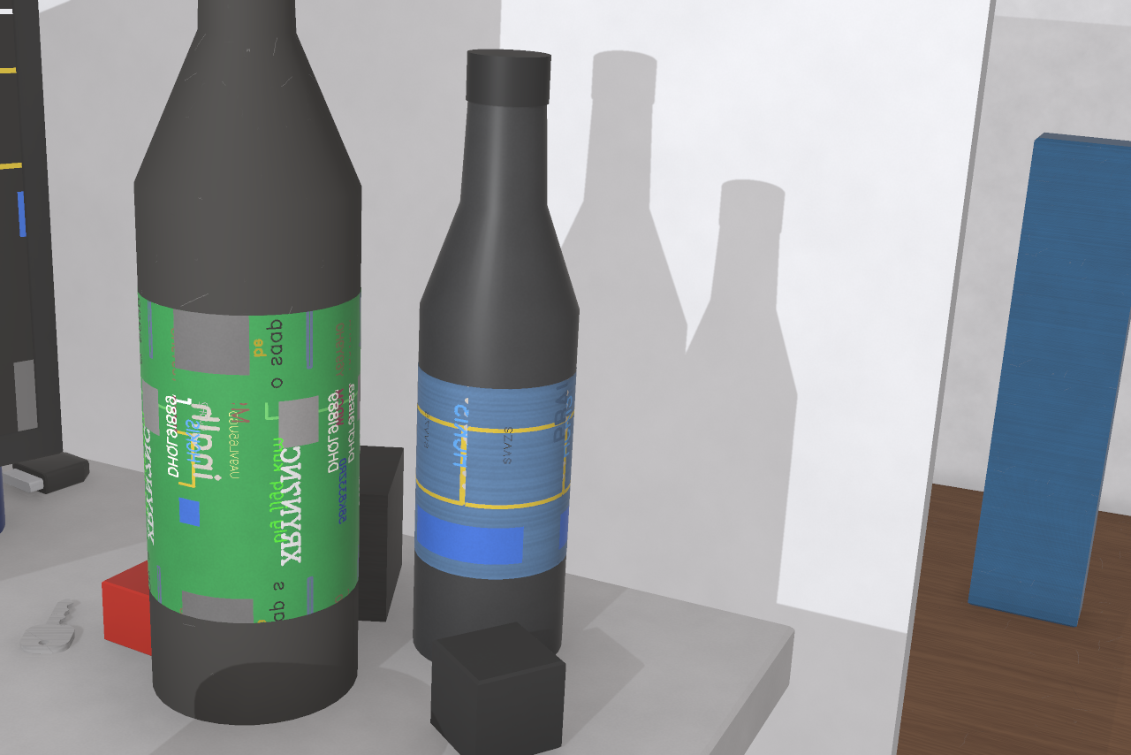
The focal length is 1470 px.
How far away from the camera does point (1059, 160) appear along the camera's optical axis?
6.660 feet

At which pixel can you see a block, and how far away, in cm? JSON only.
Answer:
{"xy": [497, 692], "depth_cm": 49.4}

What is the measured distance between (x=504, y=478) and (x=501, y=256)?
0.268 ft

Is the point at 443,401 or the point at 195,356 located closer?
the point at 195,356

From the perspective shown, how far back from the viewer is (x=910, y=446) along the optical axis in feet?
2.70

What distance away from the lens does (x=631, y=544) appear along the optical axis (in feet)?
3.00

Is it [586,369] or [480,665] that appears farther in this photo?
[586,369]

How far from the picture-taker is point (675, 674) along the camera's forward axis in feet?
1.87

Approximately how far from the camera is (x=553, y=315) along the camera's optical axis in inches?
20.92

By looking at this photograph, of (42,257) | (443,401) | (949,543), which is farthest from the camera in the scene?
(949,543)

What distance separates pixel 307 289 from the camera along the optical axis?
1.583ft

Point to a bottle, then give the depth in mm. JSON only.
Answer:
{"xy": [497, 377], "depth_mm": 529}

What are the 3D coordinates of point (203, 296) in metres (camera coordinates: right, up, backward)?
(-0.117, 0.026, -0.475)

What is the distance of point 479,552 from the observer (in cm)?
54.9

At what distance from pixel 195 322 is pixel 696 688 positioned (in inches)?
9.21

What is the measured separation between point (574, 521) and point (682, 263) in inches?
7.23

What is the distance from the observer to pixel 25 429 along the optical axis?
51.1 centimetres

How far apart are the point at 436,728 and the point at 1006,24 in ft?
7.34

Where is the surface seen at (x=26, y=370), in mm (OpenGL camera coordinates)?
(-185, 2, -506)
